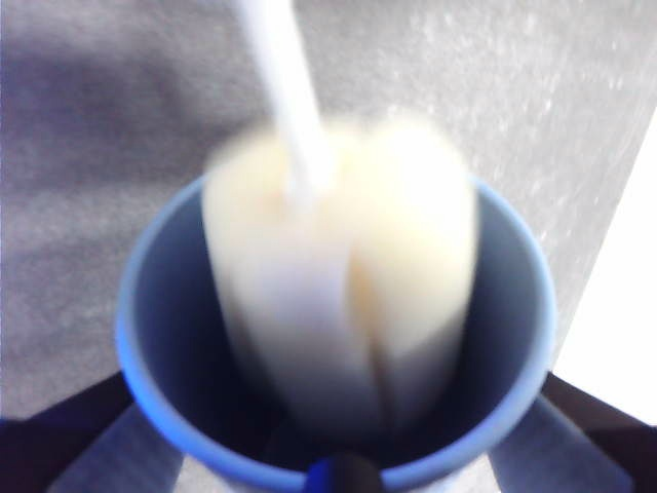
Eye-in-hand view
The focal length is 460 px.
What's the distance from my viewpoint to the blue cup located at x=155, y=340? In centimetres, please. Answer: 8.5 cm.
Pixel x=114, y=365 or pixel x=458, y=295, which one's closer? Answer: Pixel x=458, y=295.
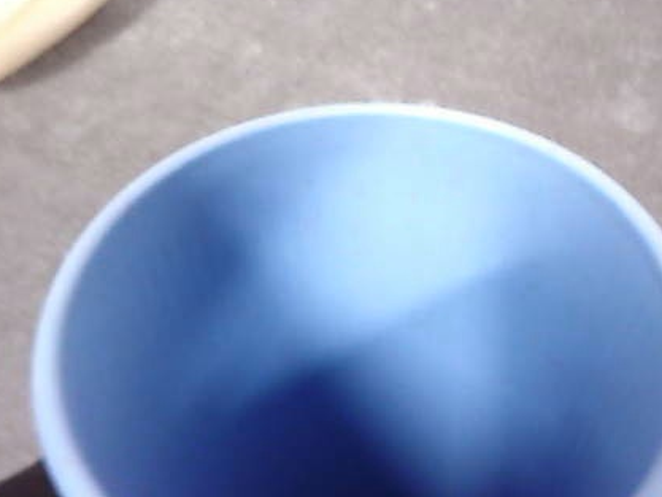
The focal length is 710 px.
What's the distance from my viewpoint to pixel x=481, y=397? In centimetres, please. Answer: 12.7 cm.
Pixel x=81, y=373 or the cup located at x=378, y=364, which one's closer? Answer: Pixel x=81, y=373.
